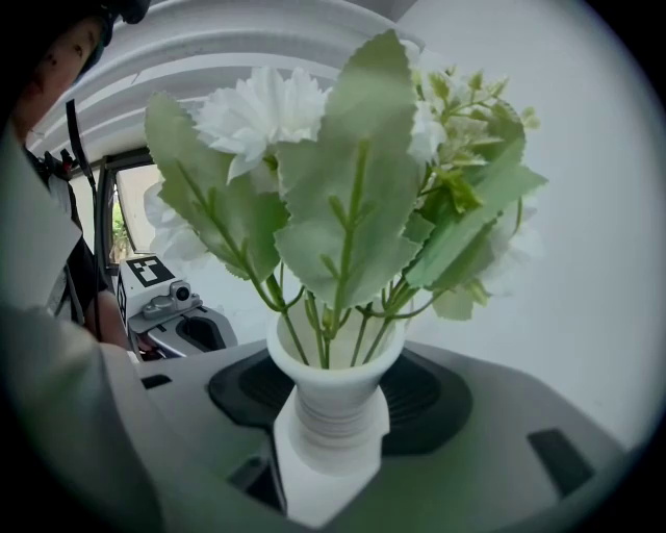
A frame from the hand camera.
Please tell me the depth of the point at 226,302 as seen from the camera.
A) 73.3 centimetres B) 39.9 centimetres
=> A
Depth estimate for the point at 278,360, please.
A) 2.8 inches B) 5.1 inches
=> A
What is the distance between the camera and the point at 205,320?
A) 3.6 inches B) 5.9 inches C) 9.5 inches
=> B
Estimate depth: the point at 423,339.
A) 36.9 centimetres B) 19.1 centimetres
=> A
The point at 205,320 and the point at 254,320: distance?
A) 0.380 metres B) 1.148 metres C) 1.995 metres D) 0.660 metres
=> D
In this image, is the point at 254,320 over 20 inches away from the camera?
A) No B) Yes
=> B
